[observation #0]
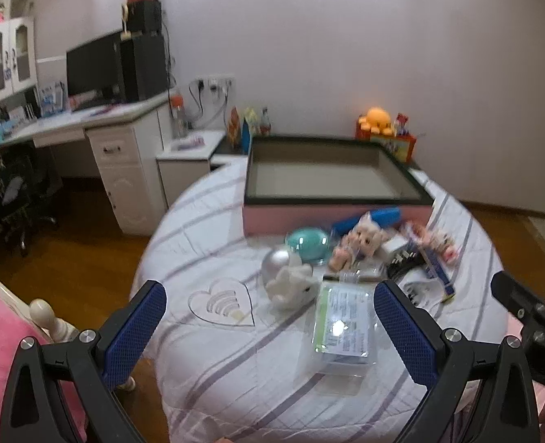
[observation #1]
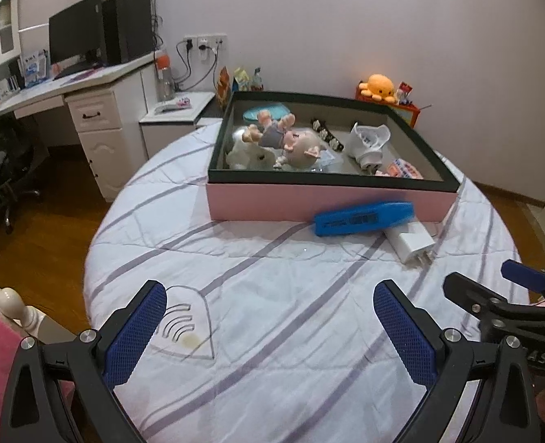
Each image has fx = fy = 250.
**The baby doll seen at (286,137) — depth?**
about 23.4 cm

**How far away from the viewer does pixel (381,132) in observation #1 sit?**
about 30.4 cm

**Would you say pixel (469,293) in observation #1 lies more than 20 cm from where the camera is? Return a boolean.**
false

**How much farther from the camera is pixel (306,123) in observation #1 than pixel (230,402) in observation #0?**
23.0 cm

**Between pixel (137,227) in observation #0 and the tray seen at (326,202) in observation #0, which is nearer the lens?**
the tray seen at (326,202) in observation #0

